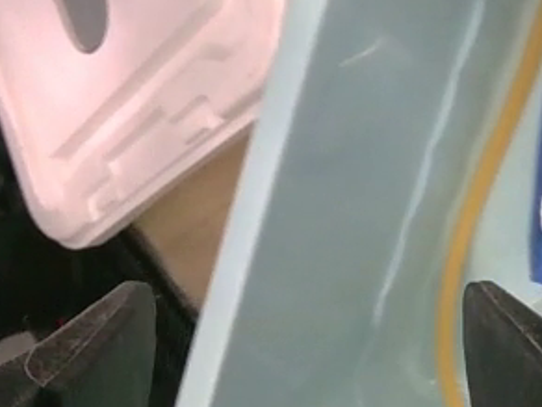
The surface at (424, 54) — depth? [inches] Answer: 10.5 inches
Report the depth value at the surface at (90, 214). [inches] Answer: 14.1 inches
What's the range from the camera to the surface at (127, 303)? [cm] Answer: 13.0 centimetres
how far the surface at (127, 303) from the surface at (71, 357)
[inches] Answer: 1.0 inches
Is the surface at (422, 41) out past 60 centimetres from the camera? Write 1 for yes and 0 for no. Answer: 0
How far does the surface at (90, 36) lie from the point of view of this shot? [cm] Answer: 33.6 centimetres
